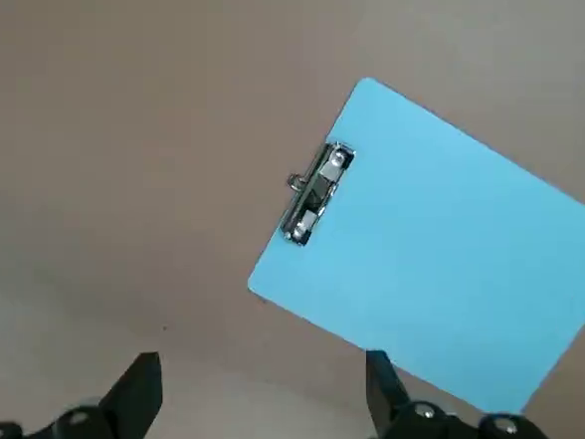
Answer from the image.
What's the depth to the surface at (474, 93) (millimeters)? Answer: It's roughly 339 mm from the lens.
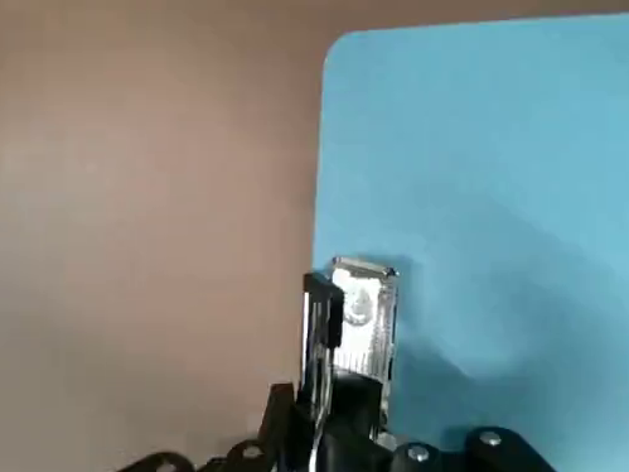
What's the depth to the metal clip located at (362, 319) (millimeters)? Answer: It's roughly 146 mm from the lens.
